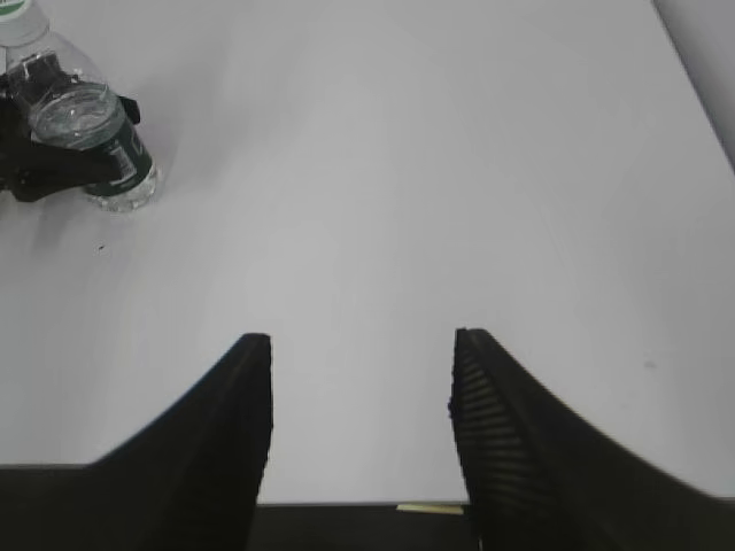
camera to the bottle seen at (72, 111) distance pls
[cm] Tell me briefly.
The bottle seen at (72, 111) is at a depth of 39.7cm.

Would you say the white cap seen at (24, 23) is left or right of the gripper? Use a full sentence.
Relative to the end effector, the white cap seen at (24, 23) falls on the left.

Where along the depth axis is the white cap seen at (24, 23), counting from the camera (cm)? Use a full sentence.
The camera is separated from the white cap seen at (24, 23) by 37.2cm.

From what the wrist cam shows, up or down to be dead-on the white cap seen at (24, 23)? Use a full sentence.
In my own camera frame, to point at the white cap seen at (24, 23) I have to go up.

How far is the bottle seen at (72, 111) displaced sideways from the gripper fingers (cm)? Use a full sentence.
The left/right gap between the gripper fingers and the bottle seen at (72, 111) measures 19.8cm to the left.

